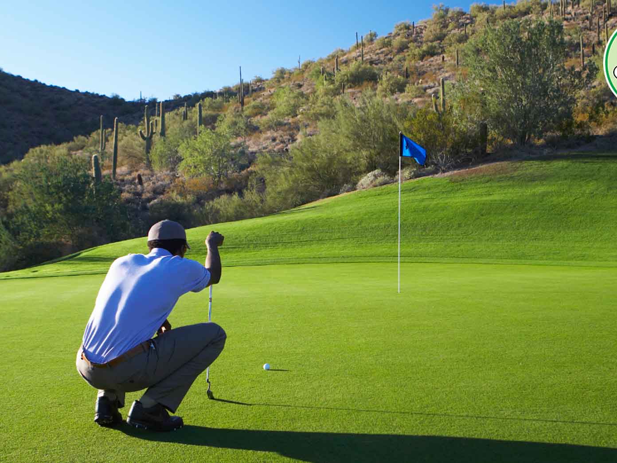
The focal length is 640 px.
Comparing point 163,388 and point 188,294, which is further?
point 188,294

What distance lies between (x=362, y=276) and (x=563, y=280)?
4814 mm

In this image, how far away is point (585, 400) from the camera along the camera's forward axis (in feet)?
16.7

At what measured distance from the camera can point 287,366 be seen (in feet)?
20.6

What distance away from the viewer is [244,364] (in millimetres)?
6415

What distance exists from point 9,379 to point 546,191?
27810mm

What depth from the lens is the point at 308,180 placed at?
40.8 metres

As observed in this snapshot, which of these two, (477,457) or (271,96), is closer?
(477,457)

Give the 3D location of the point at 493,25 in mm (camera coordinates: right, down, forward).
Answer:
(19099, -21301, 66482)

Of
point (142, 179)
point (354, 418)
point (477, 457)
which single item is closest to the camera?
point (477, 457)

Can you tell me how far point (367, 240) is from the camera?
26.8 m

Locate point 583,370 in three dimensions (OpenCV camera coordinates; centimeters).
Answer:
(254, 129, 596)

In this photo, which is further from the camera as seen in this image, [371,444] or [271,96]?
[271,96]

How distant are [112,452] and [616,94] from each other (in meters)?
37.1

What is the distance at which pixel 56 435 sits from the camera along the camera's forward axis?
4.51 metres

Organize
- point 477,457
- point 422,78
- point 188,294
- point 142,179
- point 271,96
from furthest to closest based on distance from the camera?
point 271,96 > point 422,78 > point 142,179 > point 188,294 > point 477,457

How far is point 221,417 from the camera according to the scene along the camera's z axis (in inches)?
193

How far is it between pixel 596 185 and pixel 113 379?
2925cm

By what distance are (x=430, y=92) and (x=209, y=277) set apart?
2175 inches

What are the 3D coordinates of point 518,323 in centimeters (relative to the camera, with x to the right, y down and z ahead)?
(276, 121, 842)

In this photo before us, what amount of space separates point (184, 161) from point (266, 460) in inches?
1922

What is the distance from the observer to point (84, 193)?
125 feet

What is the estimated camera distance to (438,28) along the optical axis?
77901 millimetres
